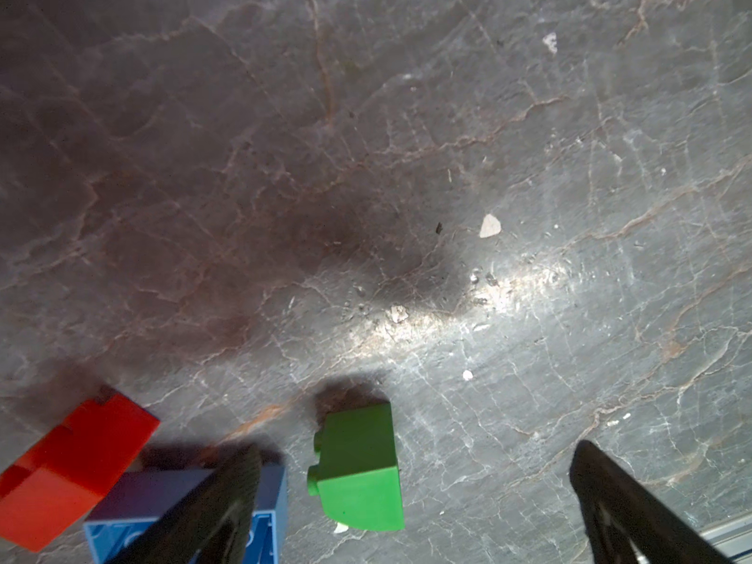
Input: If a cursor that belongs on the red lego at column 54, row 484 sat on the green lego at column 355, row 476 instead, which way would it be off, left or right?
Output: right
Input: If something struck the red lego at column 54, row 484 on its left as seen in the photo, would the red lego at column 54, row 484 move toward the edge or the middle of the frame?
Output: the middle
